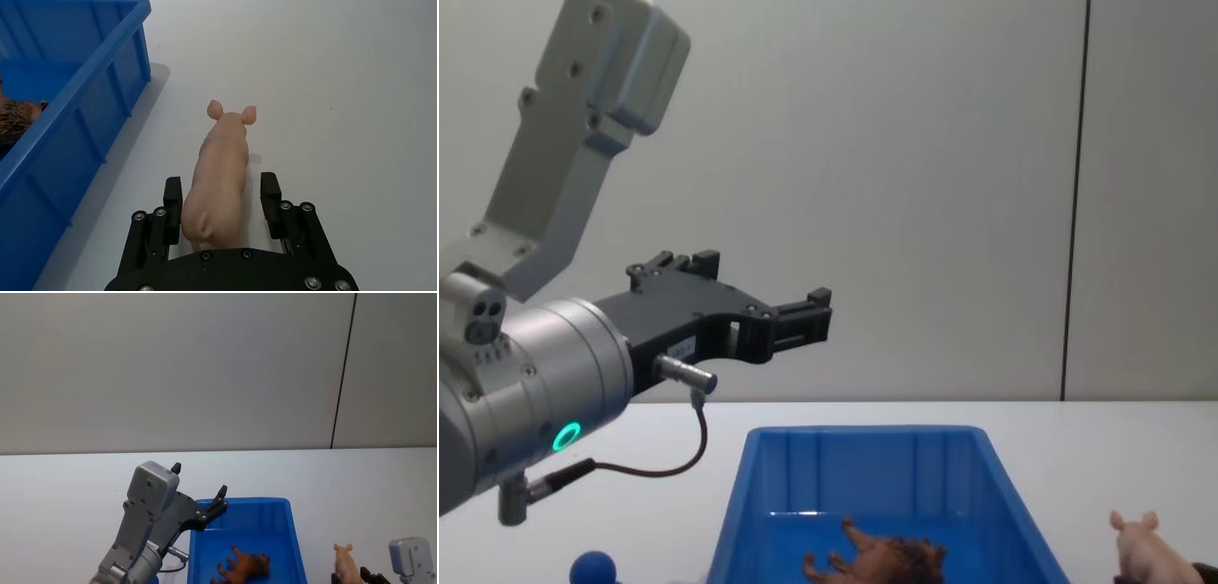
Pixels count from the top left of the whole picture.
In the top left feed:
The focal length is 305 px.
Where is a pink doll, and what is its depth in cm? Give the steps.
Location: (218, 178)
Endpoints: (194, 173), (246, 179)
Apparent size = √((246 − 194)² + (179 − 173)²) = 52 px
Actual size ≈ 2.8 cm
Distance = focal length × actual size / apparent size = 305 × 2.8 / 52 = 16.4 cm
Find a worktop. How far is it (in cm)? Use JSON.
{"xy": [353, 62], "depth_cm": 30.4}
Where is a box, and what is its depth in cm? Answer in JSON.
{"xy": [83, 132], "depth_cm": 18.5}
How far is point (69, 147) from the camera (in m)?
0.17
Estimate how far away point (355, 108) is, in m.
0.26
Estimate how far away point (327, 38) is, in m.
0.33
